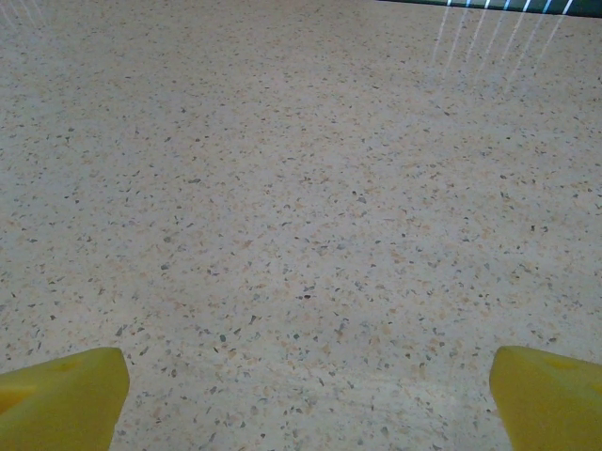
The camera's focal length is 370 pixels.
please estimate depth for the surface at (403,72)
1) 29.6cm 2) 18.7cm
1)
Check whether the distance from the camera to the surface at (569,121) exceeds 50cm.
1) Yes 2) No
2)
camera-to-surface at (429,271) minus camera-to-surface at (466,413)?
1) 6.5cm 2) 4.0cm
2)
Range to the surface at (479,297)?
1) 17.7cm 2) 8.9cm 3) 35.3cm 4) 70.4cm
1)
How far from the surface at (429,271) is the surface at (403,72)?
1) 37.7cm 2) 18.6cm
2)
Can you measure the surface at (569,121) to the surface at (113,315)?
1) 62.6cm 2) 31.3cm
2)
